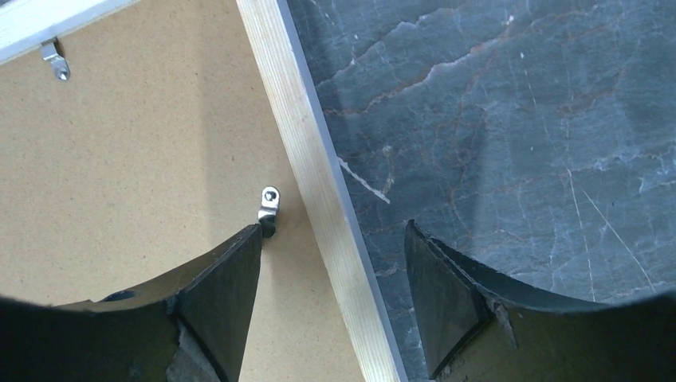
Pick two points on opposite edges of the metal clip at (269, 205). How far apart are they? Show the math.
True span ≈ 2.4 cm
Edges: (264, 237), (273, 187)
Span in the image = sqrt((273 - 264)^2 + (237 - 187)^2) = 51 px
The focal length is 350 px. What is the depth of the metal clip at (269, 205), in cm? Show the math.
Depth = focal length * true span / span in the image = 350 * 2.4 / 51 = 16.5 cm
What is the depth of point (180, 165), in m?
0.153
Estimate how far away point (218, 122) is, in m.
0.147
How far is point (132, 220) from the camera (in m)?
0.162
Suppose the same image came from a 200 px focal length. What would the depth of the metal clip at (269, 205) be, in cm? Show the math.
Depth = focal length * true span / span in the image = 200 * 2.4 / 51 = 9.4 cm
